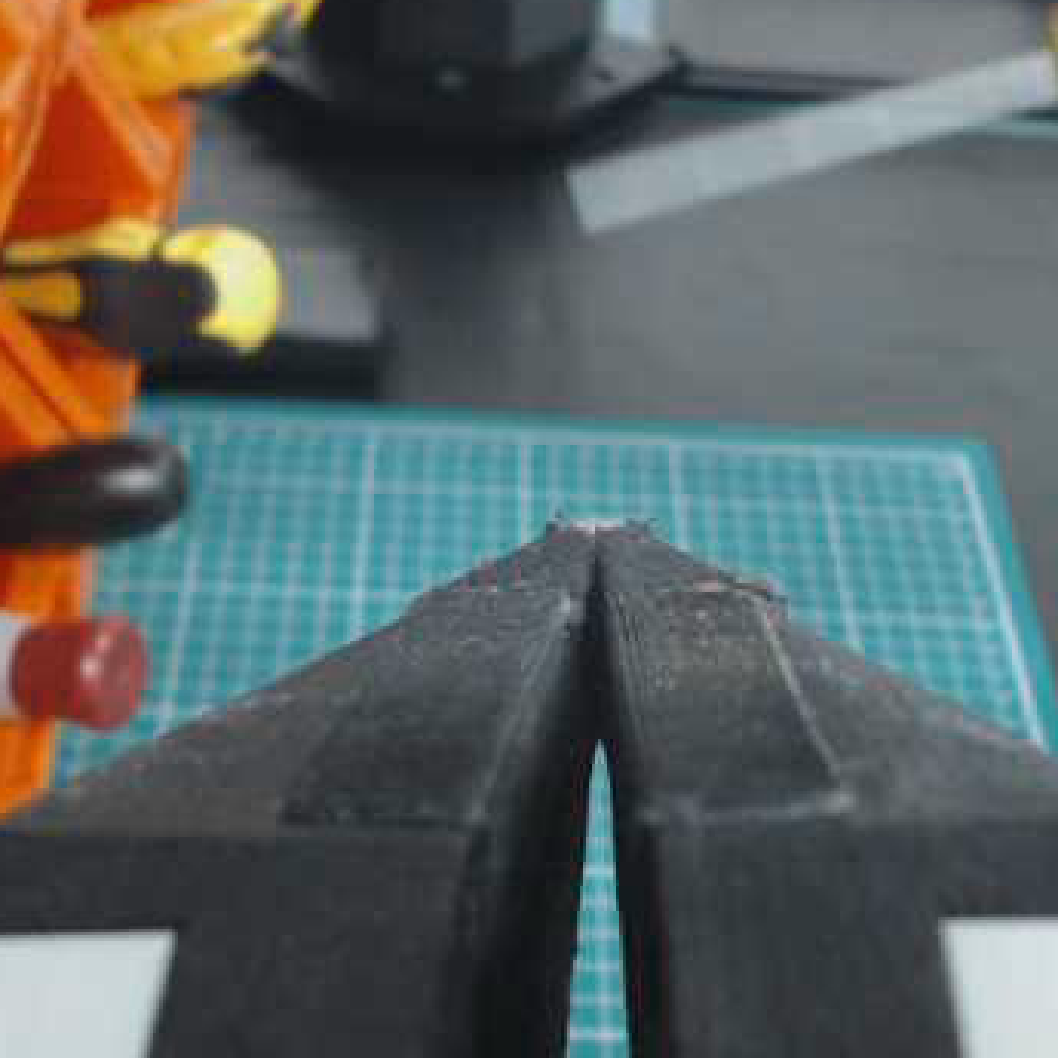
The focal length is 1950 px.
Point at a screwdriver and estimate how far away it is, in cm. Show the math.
Pixel: (105, 492)
Edge pixels: (39, 454), (51, 545)
Span in pixels = √((51 - 39)² + (545 - 454)²) = 92 px
Real span ≈ 1.7 cm
Depth = focal length · real span / span in pixels = 1950 · 1.7 / 92 = 36.0 cm
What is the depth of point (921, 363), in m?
0.726
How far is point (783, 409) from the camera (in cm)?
69.4
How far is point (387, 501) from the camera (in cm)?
63.2
